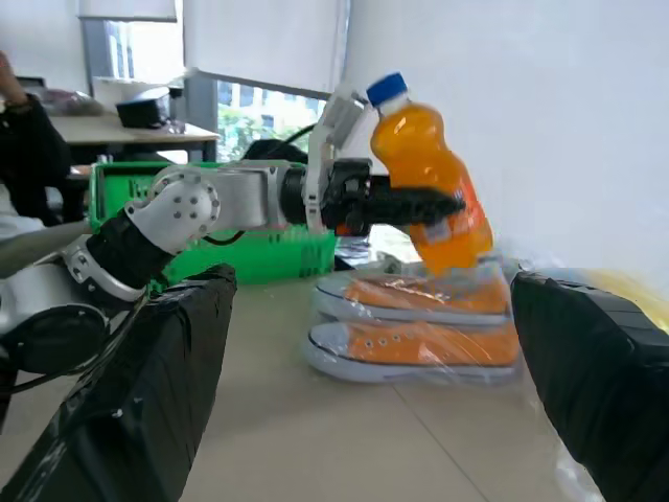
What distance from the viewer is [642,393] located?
0.061 meters

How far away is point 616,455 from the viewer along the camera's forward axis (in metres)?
0.067

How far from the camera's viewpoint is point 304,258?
0.689m

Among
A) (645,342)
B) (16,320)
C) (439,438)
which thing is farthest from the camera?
(439,438)

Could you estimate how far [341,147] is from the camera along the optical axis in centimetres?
32.3

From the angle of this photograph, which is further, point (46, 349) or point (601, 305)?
point (46, 349)

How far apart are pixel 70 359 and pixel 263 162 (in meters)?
0.219

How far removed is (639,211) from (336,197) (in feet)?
1.775

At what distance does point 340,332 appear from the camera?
18.87 inches

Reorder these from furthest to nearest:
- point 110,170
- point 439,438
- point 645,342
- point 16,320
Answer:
point 110,170
point 439,438
point 16,320
point 645,342

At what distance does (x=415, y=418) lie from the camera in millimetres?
425

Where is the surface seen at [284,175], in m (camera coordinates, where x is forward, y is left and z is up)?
(0.332, 0.035, 0.060)

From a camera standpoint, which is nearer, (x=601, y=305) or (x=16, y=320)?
(x=601, y=305)

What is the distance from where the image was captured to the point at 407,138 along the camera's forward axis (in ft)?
1.003

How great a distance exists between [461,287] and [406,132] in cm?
31.9

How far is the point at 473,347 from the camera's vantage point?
18.83 inches

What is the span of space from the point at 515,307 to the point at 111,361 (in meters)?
0.087

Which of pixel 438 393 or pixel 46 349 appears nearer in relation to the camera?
pixel 46 349

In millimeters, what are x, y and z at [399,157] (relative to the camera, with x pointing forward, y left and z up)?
(313, -54, 70)

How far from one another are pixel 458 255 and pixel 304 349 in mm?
220

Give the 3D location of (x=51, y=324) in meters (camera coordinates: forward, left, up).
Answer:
(0.307, 0.208, -0.056)

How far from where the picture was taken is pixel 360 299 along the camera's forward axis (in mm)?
537

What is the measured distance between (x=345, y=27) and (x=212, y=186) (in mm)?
1146
